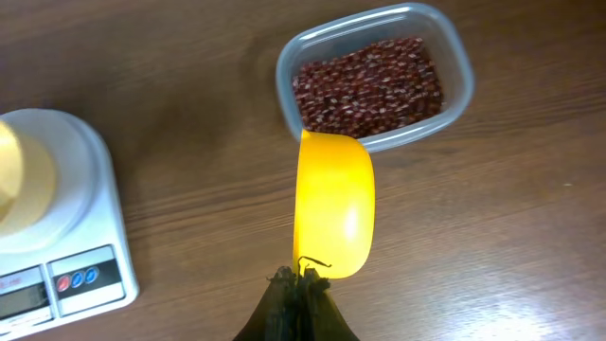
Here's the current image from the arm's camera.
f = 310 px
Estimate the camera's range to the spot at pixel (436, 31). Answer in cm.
27.1 centimetres, roughly.
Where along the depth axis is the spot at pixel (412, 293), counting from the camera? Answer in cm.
Close to 29.9 centimetres.
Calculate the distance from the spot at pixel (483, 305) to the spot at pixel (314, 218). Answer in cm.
~28.3 centimetres
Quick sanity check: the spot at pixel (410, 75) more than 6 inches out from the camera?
Yes
